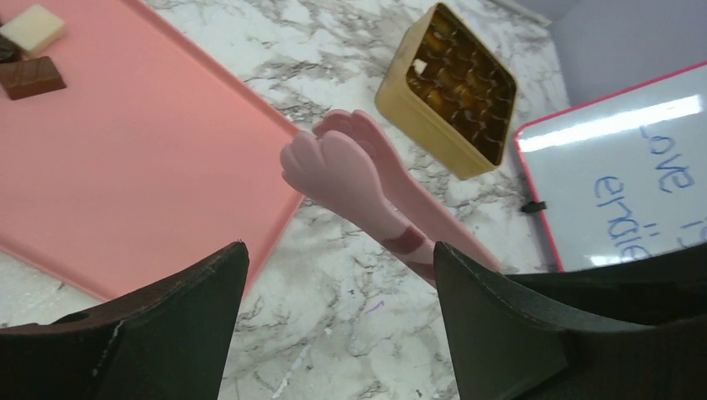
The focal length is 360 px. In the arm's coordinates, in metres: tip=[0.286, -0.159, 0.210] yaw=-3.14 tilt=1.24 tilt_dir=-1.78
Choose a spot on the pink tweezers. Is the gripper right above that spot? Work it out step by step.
Pink tweezers: pixel (344, 170)
Where the gripper would land: (227, 286)
Offset right in the image ~ -0.004 m
Offset up in the image ~ 0.031 m
Image right, in the arm's axes = (cos(yaw), sin(yaw)) = (cos(-3.14), sin(-3.14)) = (-1.000, -0.002)
Image up, in the arm's axes = (-sin(yaw), cos(yaw)) = (0.002, -1.000)
Move = offset right * image right + offset up * image up = -0.004 * (-1.000, -0.002) + 0.031 * (0.002, -1.000) = (0.004, -0.031) m
Goal = tip + move = (0.286, -0.159) + (0.004, -0.031) = (0.290, -0.190) m
Length of the move = sqrt(0.004**2 + (-0.031)**2) = 0.031 m
Lined up (within 0.02 m)? 0.031 >= 0.02, so no
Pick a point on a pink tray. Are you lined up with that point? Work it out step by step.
Pink tray: pixel (141, 181)
Where the gripper would land: (227, 286)
Offset right in the image ~ -0.078 m
Offset up in the image ~ 0.080 m
Image right, in the arm's axes = (cos(yaw), sin(yaw)) = (cos(-3.14), sin(-3.14)) = (-1.000, -0.002)
Image up, in the arm's axes = (-sin(yaw), cos(yaw)) = (0.002, -1.000)
Move = offset right * image right + offset up * image up = -0.078 * (-1.000, -0.002) + 0.080 * (0.002, -1.000) = (0.078, -0.080) m
Goal = tip + move = (0.286, -0.159) + (0.078, -0.080) = (0.364, -0.239) m
Length of the move = sqrt(0.078**2 + (-0.080)**2) = 0.112 m
Lined up (within 0.02 m)? 0.112 >= 0.02, so no
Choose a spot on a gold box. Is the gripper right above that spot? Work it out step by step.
Gold box: pixel (445, 97)
Where the gripper would land: (227, 286)
Offset right in the image ~ 0.235 m
Offset up in the image ~ 0.244 m
Image right, in the arm's axes = (cos(yaw), sin(yaw)) = (cos(-3.14), sin(-3.14)) = (-1.000, -0.002)
Image up, in the arm's axes = (-sin(yaw), cos(yaw)) = (0.002, -1.000)
Move = offset right * image right + offset up * image up = 0.235 * (-1.000, -0.002) + 0.244 * (0.002, -1.000) = (-0.235, -0.244) m
Goal = tip + move = (0.286, -0.159) + (-0.235, -0.244) = (0.051, -0.403) m
Length of the move = sqrt((-0.235)**2 + (-0.244)**2) = 0.339 m
Lined up (within 0.02 m)? 0.339 >= 0.02, so no
